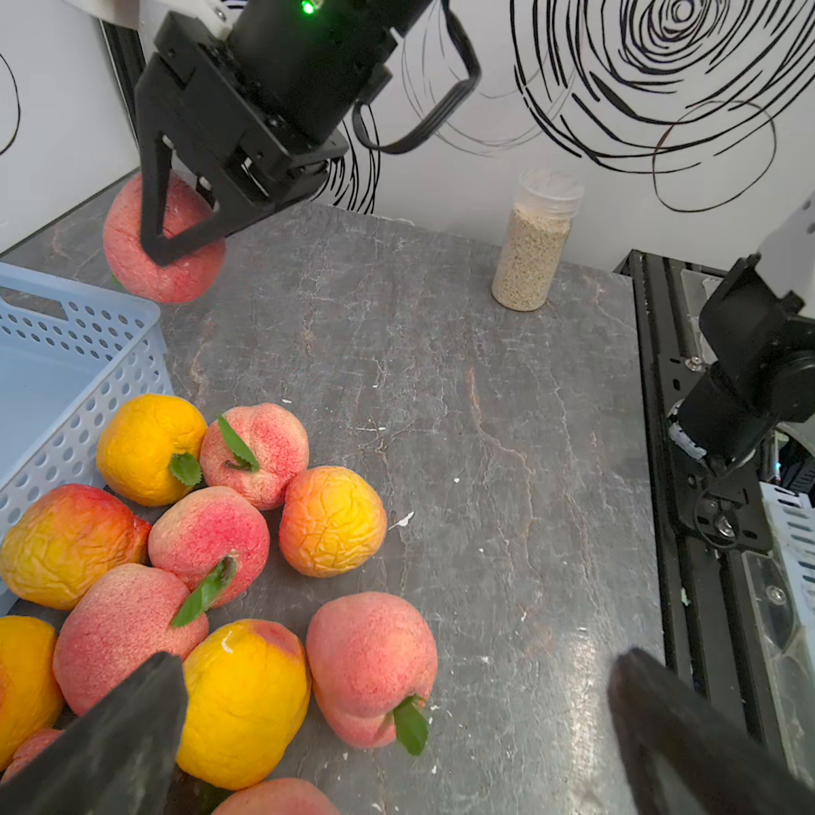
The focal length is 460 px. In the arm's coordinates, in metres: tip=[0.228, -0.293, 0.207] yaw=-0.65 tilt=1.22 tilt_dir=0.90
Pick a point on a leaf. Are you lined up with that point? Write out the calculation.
Leaf: pixel (410, 722)
Where the gripper would land if it went straight down: (367, 788)
Gap right in the picture ≈ 0.017 m
Gap up in the picture ≈ 0.016 m
Picture right, in the arm's axes = (cos(yaw), sin(yaw)) = (cos(-0.65), sin(-0.65)) = (0.796, -0.605)
Picture up, in the arm's axes = (-sin(yaw), cos(yaw)) = (0.605, 0.796)
Move = gap right × picture right + gap up × picture up = 0.017 × (0.796, -0.605) + 0.016 × (0.605, 0.796) = (0.023, 0.002) m
Goal = tip + move = (0.228, -0.293) + (0.023, 0.002) = (0.251, -0.291) m
Distance to move = √(0.023² + 0.002²) = 0.023 m
Lined up (within 0.02 m)? 0.023 ≥ 0.02, so no
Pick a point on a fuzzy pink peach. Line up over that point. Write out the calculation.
Fuzzy pink peach: pixel (116, 629)
Where the gripper would land if it went straight down: (367, 788)
Gap right in the picture ≈ -0.124 m
Gap up in the picture ≈ 0.049 m
Picture right, in the arm's axes = (cos(yaw), sin(yaw)) = (cos(-0.65), sin(-0.65)) = (0.796, -0.605)
Picture up, in the arm's axes = (-sin(yaw), cos(yaw)) = (0.605, 0.796)
Move = gap right × picture right + gap up × picture up = -0.124 × (0.796, -0.605) + 0.049 × (0.605, 0.796) = (-0.069, 0.114) m
Goal = tip + move = (0.228, -0.293) + (-0.069, 0.114) = (0.159, -0.179) m
Distance to move = √((-0.069)² + 0.114²) = 0.133 m
Lined up before moving (within 0.02 m)? 0.133 ≥ 0.02, so no
